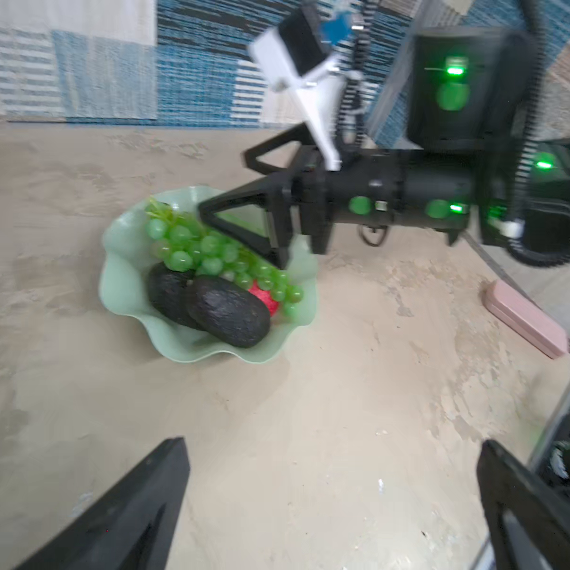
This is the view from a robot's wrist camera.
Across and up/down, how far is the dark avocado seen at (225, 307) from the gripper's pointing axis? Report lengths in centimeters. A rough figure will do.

9 left, then 7 down

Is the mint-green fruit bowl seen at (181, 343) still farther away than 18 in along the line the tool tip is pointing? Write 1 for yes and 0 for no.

0

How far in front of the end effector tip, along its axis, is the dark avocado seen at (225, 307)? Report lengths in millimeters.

195

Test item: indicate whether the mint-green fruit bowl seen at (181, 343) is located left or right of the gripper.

left

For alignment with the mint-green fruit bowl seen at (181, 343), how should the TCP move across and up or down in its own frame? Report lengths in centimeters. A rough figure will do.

14 left, then 11 down

